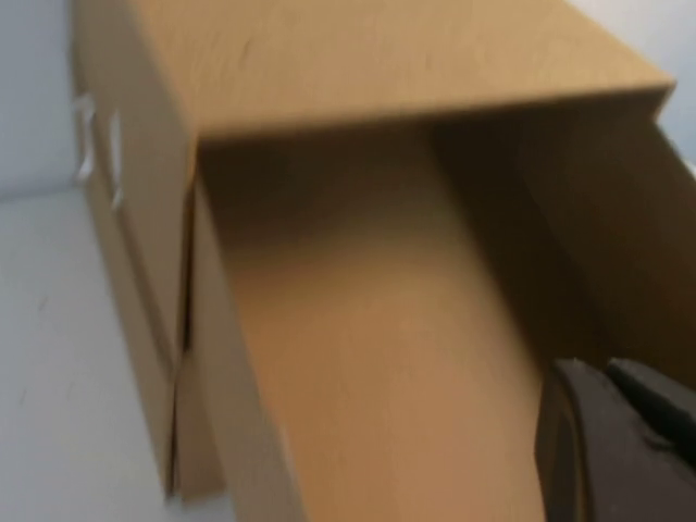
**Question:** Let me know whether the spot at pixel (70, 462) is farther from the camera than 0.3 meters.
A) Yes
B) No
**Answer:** A

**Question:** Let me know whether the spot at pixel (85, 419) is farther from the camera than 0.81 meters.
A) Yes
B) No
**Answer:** B

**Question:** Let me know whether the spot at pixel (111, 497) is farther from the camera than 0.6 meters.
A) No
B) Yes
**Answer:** A

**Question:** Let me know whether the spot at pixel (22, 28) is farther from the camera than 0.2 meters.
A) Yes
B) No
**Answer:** A

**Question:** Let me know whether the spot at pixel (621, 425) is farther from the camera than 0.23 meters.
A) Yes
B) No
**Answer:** B

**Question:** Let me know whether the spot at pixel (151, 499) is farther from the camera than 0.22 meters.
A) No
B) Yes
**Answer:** B

